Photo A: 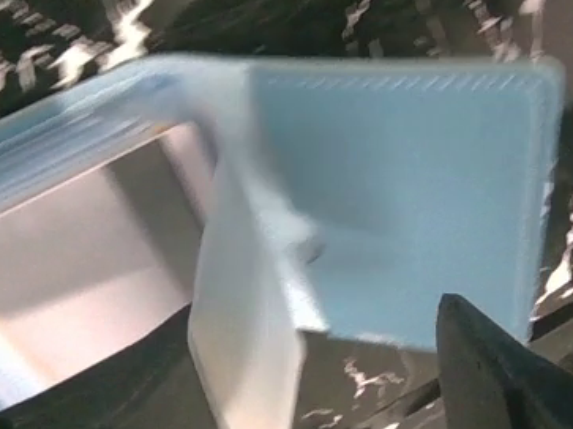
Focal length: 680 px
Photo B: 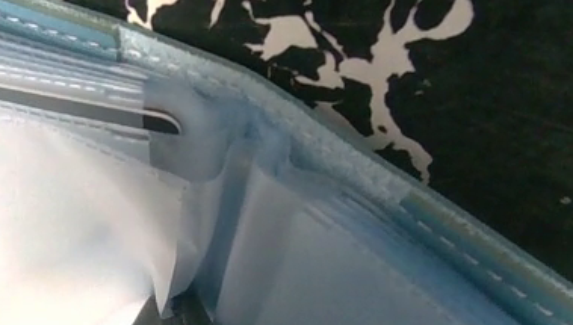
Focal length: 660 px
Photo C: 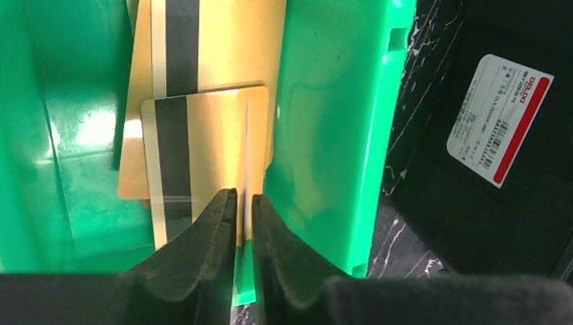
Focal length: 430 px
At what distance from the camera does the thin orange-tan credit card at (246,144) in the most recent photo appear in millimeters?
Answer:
194 millimeters
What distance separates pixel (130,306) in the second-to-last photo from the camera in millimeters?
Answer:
140 millimeters
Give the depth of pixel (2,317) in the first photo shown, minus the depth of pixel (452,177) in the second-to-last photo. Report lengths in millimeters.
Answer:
78 millimeters
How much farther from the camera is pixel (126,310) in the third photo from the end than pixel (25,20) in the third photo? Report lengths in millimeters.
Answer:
46 millimeters
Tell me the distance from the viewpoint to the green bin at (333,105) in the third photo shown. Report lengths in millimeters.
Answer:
154 millimeters
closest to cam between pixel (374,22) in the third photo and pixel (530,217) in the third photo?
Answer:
pixel (374,22) in the third photo
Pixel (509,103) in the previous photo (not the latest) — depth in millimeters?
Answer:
78 millimeters
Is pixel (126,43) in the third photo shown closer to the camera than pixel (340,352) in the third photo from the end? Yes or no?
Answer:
yes
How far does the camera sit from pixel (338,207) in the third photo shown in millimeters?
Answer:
162 millimeters
